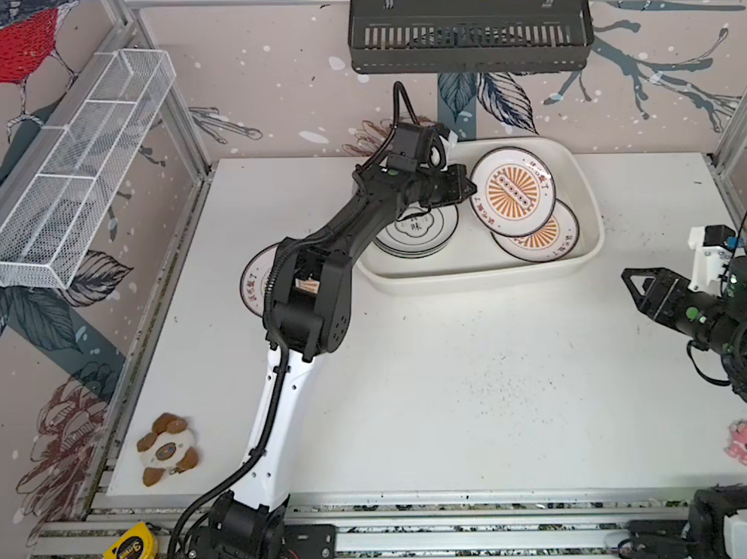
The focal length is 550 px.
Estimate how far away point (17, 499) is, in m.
0.743
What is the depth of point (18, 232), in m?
0.695
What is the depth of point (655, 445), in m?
0.857
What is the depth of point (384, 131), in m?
1.225
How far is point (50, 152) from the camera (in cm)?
75.2
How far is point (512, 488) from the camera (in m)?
0.813
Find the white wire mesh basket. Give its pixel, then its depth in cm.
(42, 240), 71.6 cm
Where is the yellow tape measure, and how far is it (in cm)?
(132, 553), 73.7 cm
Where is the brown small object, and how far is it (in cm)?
(169, 448), 81.6 cm
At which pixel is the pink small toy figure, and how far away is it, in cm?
(746, 435), 83.3 cm
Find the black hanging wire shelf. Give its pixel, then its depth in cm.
(433, 31), 108.0 cm
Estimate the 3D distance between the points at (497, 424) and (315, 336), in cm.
38.0
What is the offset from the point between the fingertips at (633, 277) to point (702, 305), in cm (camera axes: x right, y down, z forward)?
4.0, 1.9, -12.2
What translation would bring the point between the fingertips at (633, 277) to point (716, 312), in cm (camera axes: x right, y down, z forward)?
5.0, 2.5, -13.4
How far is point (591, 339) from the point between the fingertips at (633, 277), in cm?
22.1
